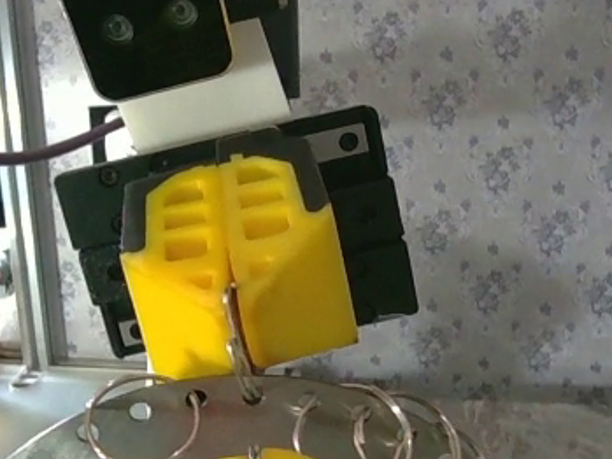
Out of point (85, 100) and point (258, 312), which is closer in?
Answer:
Point (258, 312)
In this picture, how far from the camera is point (35, 169)? Answer in centimetres. Roughly is fine.
Answer:
71 cm
At what distance from the camera does point (432, 281) appear? Answer in centimetres. Roughly is fine.
Answer:
73 cm
From where this photo was taken, how far away is point (356, 98)? Answer in centimetres. Roughly is fine.
Answer:
69 cm
Tell me the distance from the camera to point (71, 309). Answer in centimetres. Roughly is fine.
Answer:
76 cm
Find the depth of point (498, 90). Answer in centimetres. Roughly is fine.
Answer:
68 cm
How far is point (258, 312) from point (35, 169)? Answer in centimetres. Roughly is fine.
Answer:
64 cm
